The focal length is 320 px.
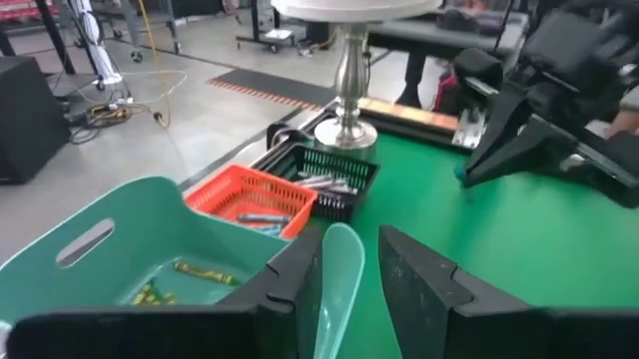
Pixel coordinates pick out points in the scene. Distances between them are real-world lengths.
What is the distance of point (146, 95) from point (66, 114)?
67.8cm

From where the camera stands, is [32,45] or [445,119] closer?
[445,119]

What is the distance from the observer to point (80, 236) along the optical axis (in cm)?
31.4

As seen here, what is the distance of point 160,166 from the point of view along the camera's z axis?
207.0cm

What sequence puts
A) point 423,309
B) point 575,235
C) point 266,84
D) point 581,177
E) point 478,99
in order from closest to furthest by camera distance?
point 423,309
point 478,99
point 575,235
point 581,177
point 266,84

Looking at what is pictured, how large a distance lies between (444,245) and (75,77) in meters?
3.603

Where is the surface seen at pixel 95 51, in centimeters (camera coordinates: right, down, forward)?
(-203.2, -117.5, 286.1)

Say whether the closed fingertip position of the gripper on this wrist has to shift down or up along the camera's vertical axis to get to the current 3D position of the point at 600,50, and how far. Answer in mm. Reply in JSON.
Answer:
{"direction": "up", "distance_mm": 105}

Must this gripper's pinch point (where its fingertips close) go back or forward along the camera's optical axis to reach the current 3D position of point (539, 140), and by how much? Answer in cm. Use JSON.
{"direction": "forward", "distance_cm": 14.6}

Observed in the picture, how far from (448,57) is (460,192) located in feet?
1.782

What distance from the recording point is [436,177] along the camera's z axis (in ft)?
1.921

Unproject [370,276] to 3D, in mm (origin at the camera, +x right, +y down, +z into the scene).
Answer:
(61, 118, 405)

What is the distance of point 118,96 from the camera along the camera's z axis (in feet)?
9.477

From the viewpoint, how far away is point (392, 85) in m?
3.277

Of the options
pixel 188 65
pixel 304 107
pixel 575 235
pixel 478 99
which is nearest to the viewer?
pixel 478 99

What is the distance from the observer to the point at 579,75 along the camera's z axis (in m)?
0.217

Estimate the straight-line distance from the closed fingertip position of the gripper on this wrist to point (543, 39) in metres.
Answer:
0.231

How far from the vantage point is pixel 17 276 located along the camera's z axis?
0.867 feet

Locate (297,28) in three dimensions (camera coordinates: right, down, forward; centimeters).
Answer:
(-35.9, -218.2, 455.5)

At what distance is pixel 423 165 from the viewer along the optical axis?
0.618 metres

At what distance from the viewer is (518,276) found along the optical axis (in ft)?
1.344

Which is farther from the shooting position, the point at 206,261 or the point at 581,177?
the point at 581,177

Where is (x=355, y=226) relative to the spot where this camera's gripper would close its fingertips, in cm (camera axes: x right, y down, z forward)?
(3.9, 4.6, 36.7)

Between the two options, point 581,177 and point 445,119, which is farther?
point 445,119

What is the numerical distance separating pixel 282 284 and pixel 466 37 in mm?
1032

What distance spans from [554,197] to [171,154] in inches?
85.77

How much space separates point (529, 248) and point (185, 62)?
13.288 feet
